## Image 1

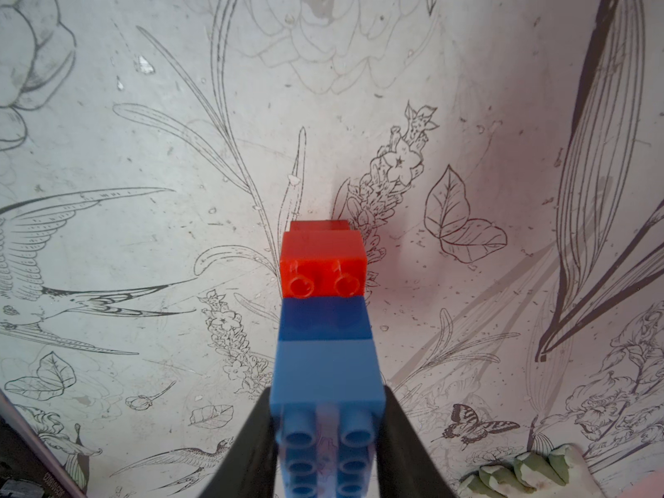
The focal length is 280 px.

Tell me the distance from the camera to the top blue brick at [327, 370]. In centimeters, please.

8.6 centimeters

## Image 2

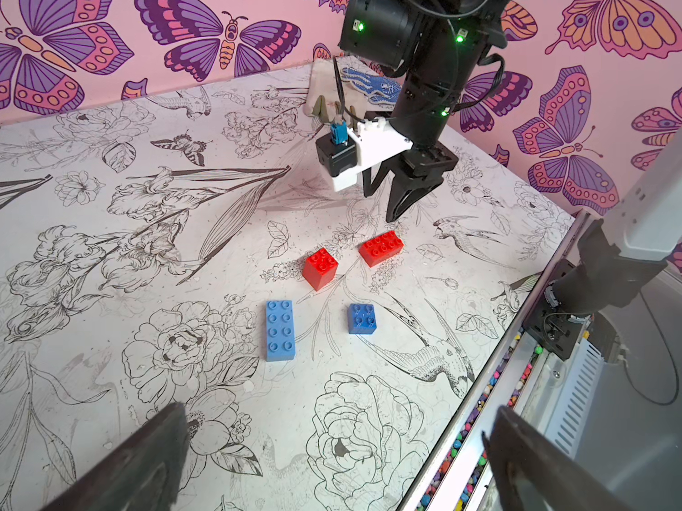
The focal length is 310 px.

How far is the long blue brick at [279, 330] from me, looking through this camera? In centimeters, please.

35.7 centimeters

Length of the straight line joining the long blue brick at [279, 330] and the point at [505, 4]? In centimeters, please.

35.5 centimeters

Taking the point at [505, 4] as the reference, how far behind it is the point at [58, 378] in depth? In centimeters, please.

6.4 centimeters

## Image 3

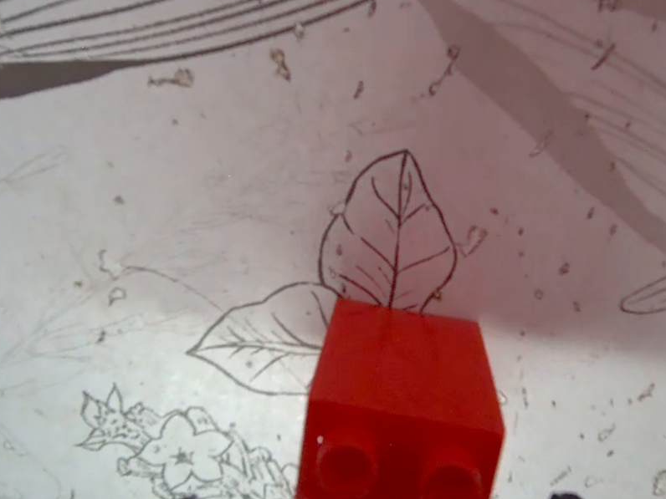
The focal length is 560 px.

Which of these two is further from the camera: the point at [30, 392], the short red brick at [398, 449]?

The point at [30, 392]

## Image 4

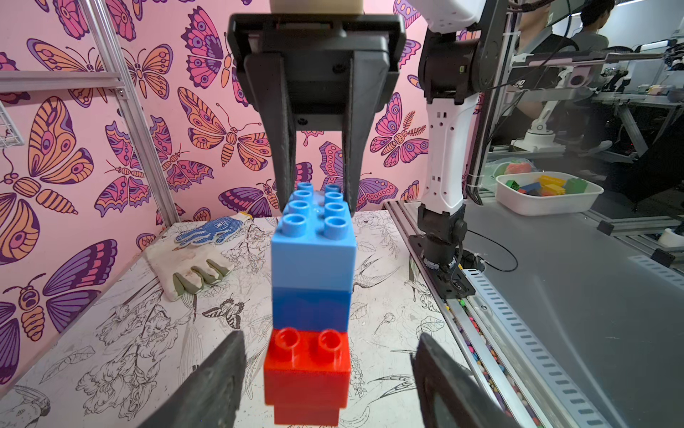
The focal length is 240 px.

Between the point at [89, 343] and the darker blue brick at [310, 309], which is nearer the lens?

The darker blue brick at [310, 309]

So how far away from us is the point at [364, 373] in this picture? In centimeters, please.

36.1 centimeters

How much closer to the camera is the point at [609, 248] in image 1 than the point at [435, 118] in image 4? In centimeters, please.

21.3 centimeters

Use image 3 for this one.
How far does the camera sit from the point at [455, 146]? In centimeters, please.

11.4 centimeters

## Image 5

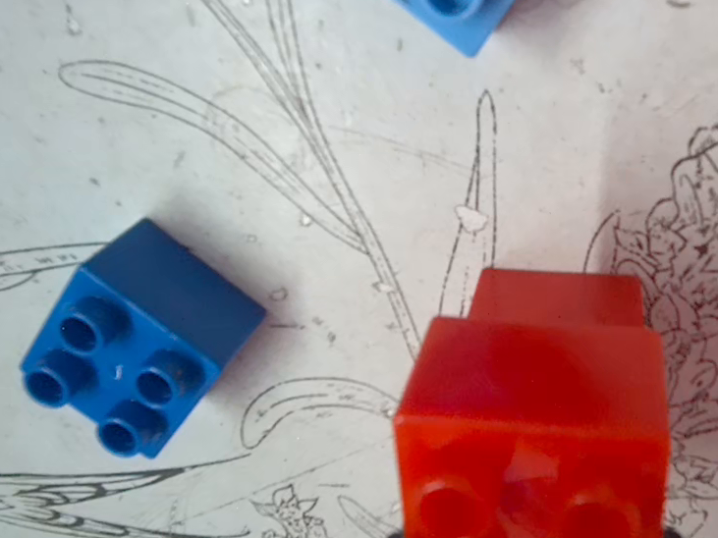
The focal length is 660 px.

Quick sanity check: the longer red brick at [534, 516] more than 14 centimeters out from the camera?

No

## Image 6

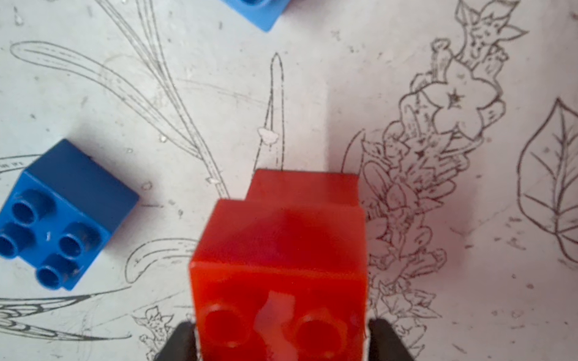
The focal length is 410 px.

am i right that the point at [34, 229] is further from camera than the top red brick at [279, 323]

Yes

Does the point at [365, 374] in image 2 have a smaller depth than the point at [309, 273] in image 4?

No

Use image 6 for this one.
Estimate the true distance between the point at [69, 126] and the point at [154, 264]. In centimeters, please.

5.6 centimeters

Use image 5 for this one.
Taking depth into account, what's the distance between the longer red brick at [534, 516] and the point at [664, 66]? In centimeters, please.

7.1 centimeters

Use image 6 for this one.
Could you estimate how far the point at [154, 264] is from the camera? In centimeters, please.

15.9 centimeters

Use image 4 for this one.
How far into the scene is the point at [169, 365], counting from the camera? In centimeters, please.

38.8 centimeters

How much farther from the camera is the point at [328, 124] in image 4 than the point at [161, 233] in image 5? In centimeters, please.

2.7 centimeters

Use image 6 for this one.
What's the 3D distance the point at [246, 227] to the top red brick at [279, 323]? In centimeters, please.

1.7 centimeters

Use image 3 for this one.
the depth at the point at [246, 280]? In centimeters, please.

12.8 centimeters

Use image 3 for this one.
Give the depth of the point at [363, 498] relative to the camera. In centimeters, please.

9.2 centimeters

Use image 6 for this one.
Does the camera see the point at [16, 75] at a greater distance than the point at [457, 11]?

Yes

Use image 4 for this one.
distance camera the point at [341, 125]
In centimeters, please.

18.2 centimeters

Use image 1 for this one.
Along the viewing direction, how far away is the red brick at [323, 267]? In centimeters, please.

10.3 centimeters

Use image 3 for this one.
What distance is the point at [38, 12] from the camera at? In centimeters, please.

11.8 centimeters

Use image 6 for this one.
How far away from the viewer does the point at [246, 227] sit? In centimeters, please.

8.4 centimeters

